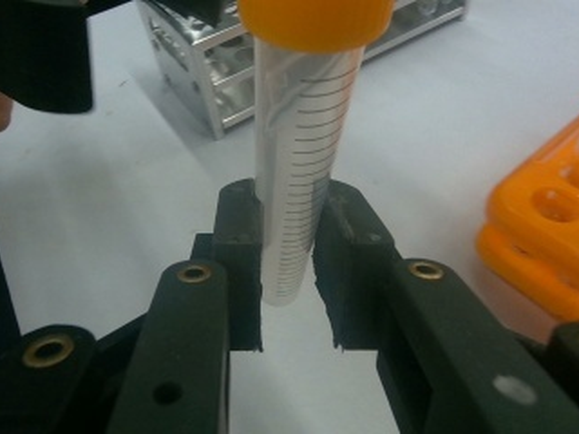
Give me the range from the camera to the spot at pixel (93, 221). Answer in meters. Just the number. 0.238
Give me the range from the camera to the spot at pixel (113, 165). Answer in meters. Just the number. 0.267
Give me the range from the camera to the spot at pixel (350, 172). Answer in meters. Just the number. 0.248
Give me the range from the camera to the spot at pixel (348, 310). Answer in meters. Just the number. 0.082
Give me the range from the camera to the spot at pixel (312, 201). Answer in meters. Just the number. 0.087
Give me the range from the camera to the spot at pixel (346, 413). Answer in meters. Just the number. 0.166
